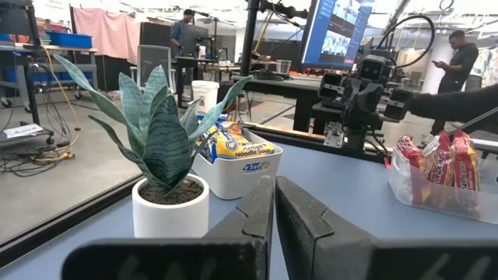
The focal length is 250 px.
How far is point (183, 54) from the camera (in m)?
4.206
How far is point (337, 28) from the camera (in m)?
1.119
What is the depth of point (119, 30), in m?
5.127
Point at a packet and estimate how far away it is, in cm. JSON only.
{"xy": [465, 155], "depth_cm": 43.9}
